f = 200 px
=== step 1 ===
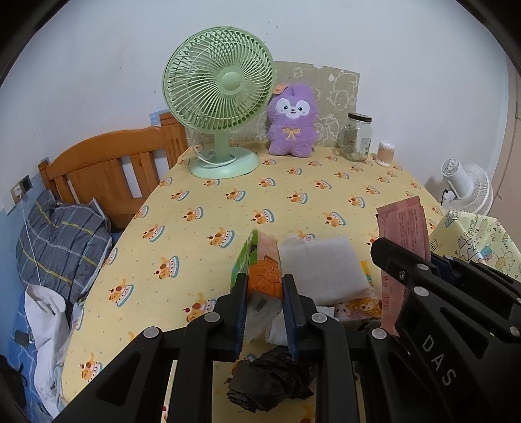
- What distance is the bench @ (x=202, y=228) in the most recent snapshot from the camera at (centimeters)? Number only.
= 29.6
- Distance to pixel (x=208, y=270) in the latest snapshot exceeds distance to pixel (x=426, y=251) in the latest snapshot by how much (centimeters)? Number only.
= 15.0
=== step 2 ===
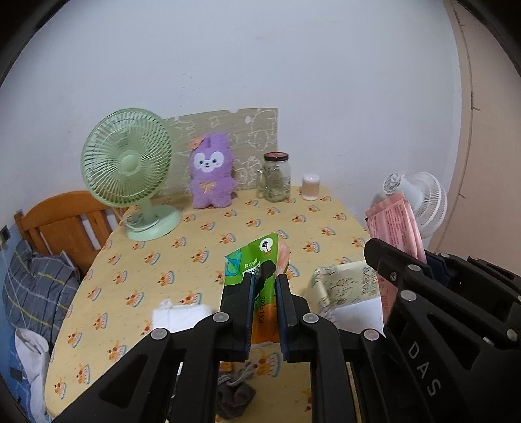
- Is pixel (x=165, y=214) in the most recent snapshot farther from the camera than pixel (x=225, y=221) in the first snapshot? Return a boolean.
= True
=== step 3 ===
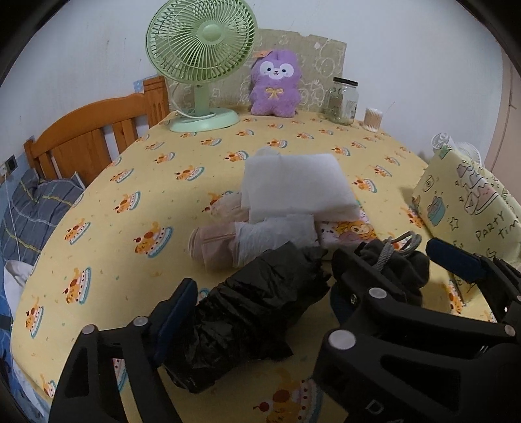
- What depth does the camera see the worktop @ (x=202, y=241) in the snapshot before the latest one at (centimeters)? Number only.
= 44.5
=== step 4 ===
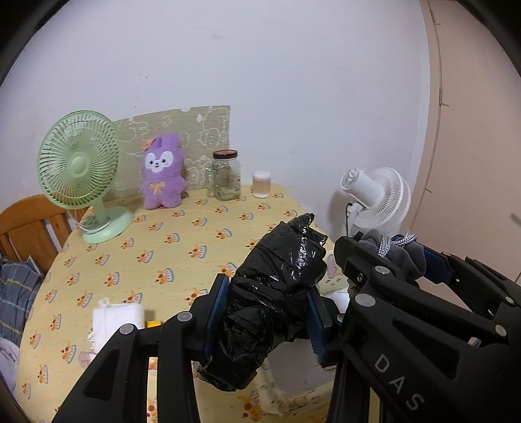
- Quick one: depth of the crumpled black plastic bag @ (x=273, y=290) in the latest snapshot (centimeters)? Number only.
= 9.3
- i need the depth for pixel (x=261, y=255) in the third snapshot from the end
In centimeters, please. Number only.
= 12.5
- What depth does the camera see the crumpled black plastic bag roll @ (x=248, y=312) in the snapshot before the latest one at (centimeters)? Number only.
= 8.9
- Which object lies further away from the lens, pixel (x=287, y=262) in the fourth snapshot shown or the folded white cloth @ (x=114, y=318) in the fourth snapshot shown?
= folded white cloth @ (x=114, y=318) in the fourth snapshot shown
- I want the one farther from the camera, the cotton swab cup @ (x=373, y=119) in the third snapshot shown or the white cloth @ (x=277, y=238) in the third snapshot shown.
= cotton swab cup
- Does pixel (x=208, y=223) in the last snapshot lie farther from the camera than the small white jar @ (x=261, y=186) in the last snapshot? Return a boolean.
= False
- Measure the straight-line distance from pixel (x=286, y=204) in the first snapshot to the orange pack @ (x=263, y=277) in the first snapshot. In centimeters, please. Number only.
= 24.9
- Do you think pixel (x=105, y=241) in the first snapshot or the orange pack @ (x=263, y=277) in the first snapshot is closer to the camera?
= orange pack @ (x=263, y=277) in the first snapshot
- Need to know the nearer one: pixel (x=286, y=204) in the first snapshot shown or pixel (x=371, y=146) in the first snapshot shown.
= pixel (x=286, y=204) in the first snapshot shown
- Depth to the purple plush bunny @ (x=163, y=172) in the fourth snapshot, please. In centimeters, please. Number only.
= 49.0
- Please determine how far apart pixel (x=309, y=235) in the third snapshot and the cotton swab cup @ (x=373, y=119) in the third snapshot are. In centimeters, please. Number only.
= 54.5
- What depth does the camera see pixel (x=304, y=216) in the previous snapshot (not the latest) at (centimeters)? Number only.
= 13.7
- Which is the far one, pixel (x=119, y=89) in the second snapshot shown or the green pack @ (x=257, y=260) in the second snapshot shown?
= pixel (x=119, y=89) in the second snapshot shown
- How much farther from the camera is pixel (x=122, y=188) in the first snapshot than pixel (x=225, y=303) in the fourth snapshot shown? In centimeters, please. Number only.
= 57.3
